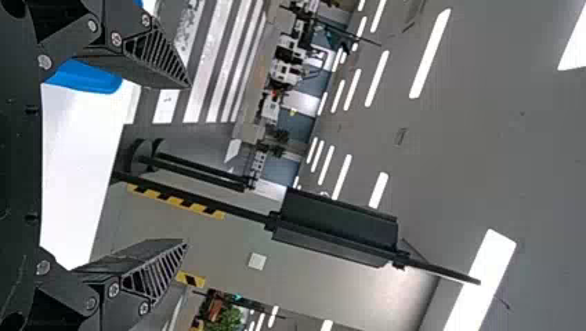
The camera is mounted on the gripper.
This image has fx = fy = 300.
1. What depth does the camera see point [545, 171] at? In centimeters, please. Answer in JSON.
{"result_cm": 187.3}
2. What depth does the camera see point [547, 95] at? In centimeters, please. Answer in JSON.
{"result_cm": 203.3}
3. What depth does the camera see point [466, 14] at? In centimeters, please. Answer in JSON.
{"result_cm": 346.4}
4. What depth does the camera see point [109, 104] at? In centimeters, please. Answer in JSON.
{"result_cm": 47.0}
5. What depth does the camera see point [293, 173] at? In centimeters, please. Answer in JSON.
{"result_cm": 1182.5}
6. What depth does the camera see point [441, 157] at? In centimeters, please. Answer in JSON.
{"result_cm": 307.1}
